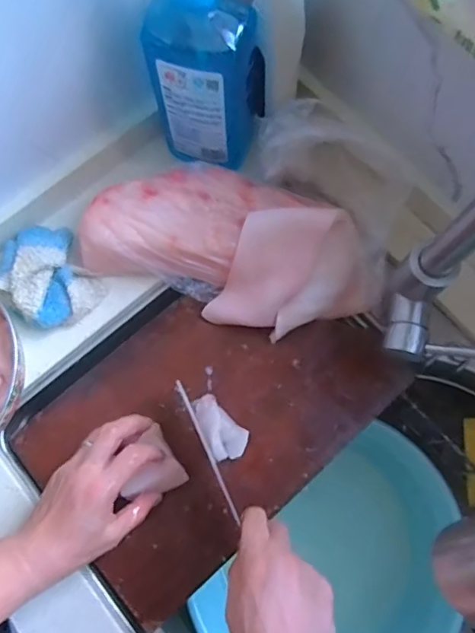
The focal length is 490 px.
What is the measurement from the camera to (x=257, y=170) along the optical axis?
1.714ft

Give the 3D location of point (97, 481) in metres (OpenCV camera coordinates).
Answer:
(-0.119, 0.140, 0.418)

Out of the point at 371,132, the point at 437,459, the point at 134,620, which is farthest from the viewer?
the point at 437,459

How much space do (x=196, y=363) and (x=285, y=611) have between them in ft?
0.849

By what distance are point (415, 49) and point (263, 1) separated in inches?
5.48

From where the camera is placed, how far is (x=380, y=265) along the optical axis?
1.556ft

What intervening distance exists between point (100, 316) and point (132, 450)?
0.166 m

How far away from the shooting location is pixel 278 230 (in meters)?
0.483

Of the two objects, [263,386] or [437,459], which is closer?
[263,386]

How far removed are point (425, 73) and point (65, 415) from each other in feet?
1.581

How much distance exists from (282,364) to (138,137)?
0.302m

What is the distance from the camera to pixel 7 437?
511mm

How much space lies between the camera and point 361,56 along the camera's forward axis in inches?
18.78

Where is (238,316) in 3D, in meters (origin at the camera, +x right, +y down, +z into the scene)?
(0.001, 0.000, 0.523)

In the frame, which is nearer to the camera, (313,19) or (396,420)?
(313,19)

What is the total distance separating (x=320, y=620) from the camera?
1.143 ft

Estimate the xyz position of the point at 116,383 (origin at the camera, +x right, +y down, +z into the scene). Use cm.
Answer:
(-13.1, 7.2, 53.7)

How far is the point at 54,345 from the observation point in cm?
52.6

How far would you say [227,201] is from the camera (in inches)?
19.70

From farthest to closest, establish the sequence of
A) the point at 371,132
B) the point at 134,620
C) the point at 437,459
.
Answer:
the point at 437,459 > the point at 371,132 > the point at 134,620

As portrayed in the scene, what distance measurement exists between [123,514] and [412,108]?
46.4cm

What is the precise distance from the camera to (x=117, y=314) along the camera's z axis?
54.7 centimetres
